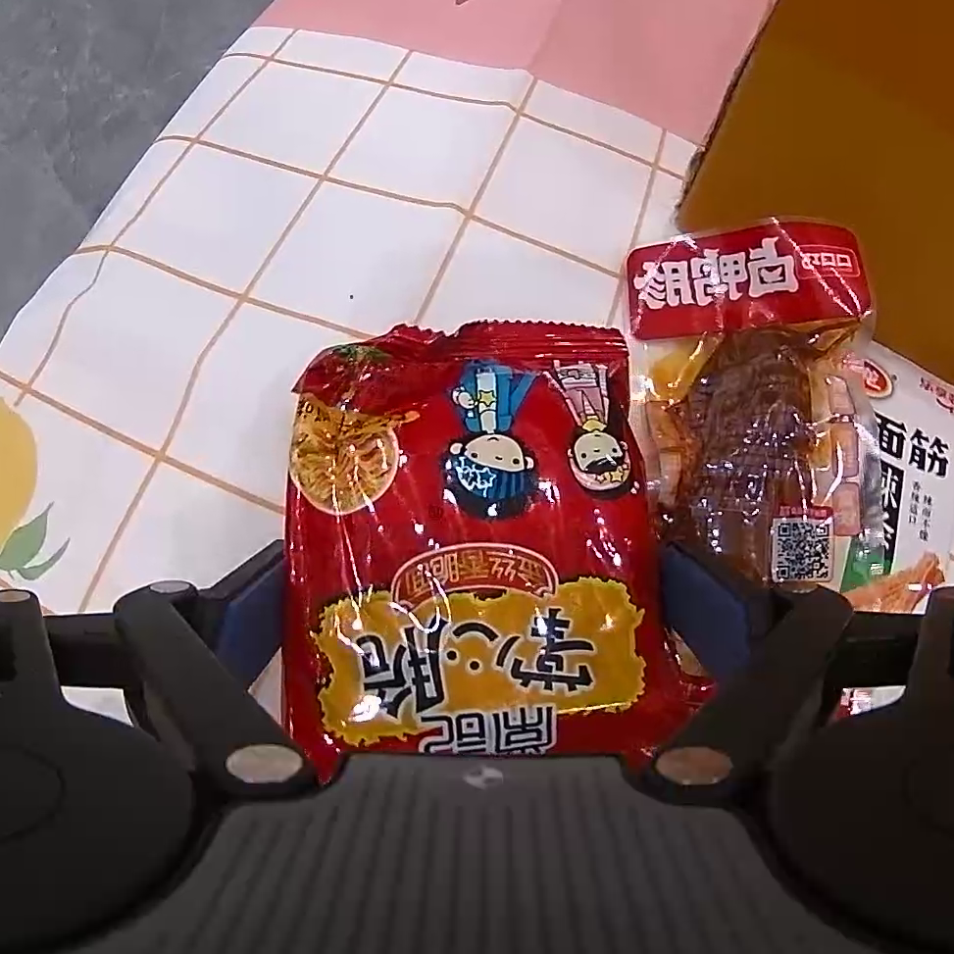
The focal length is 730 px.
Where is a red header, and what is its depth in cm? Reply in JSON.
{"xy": [770, 274], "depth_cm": 18.3}
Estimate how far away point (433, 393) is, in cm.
14.3
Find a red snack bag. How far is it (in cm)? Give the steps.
Location: (470, 535)
Endpoints: (288, 555), (651, 535)
Size in the image = √((651 - 288)² + (555 - 535)²) = 364 px
True size ≈ 6.8 cm
Distance = focal length × true size / size in the image = 730 × 6.8 / 364 = 13.6 cm
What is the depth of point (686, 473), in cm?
16.4
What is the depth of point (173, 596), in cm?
9.6
